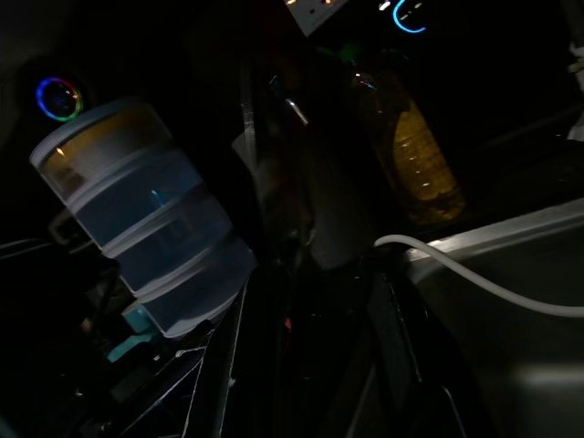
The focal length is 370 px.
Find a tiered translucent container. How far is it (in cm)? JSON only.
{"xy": [112, 164], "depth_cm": 56.7}
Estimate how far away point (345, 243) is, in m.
0.497
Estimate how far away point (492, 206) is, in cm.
42.4
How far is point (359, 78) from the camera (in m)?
0.442
